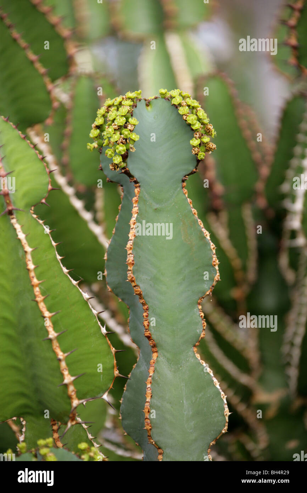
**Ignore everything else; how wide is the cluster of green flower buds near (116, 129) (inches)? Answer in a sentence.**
The span of the cluster of green flower buds near (116, 129) from edge to edge is 1.5 in.

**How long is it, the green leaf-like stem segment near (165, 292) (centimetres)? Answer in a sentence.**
At its longest, the green leaf-like stem segment near (165, 292) measures roughly 28.2 cm.

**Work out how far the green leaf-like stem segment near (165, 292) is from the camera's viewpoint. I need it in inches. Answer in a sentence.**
Seen from the camera, the green leaf-like stem segment near (165, 292) lies at a depth of 21.3 in.

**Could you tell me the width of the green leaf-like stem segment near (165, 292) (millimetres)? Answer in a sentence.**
The green leaf-like stem segment near (165, 292) is roughly 73 mm across.

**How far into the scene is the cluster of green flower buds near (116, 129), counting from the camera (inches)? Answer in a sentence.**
Measured from the camera, the cluster of green flower buds near (116, 129) is 21.1 in away.

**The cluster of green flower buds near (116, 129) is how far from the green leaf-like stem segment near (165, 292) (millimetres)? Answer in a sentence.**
The Euclidean distance from the green leaf-like stem segment near (165, 292) to the cluster of green flower buds near (116, 129) measures 132 mm.

